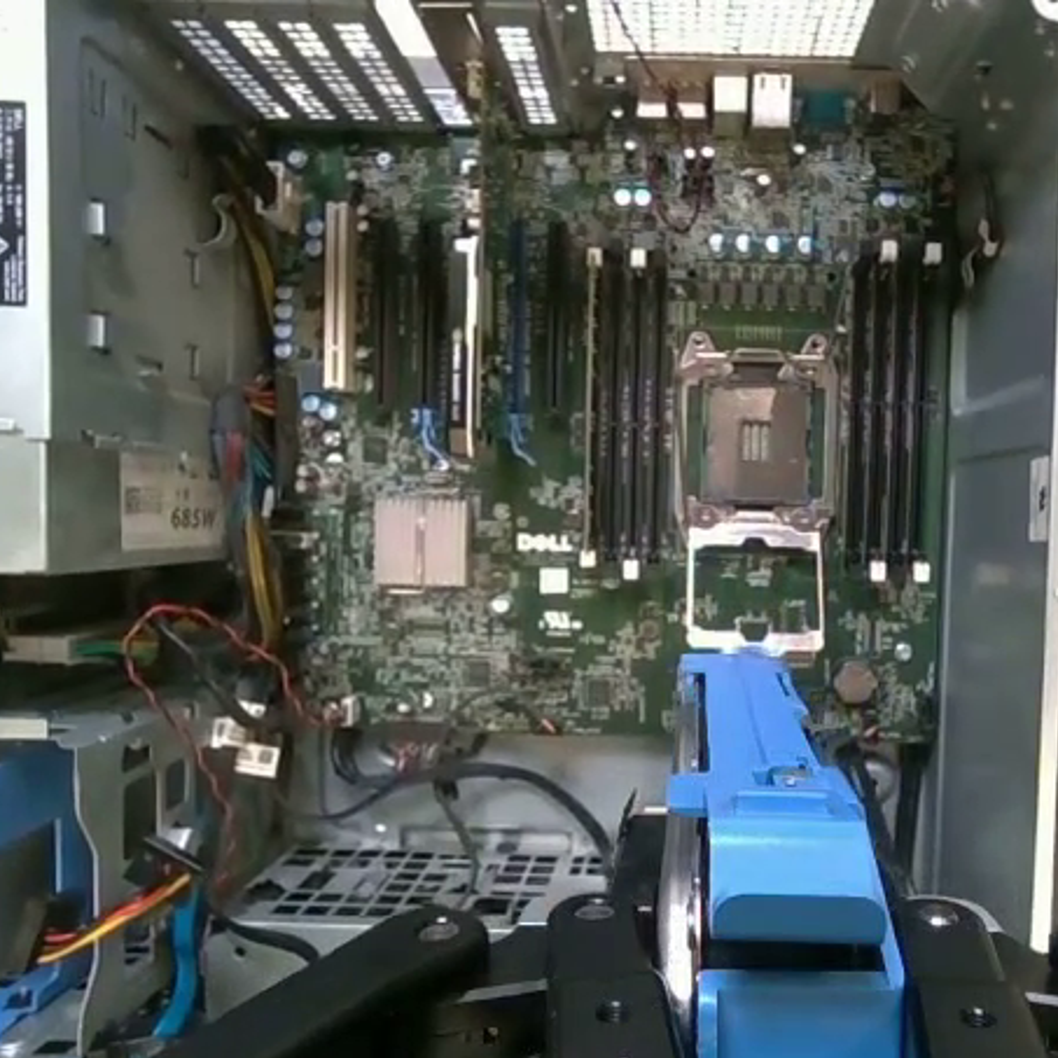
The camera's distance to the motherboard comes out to 0.44 meters.
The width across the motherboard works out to 0.31 meters.
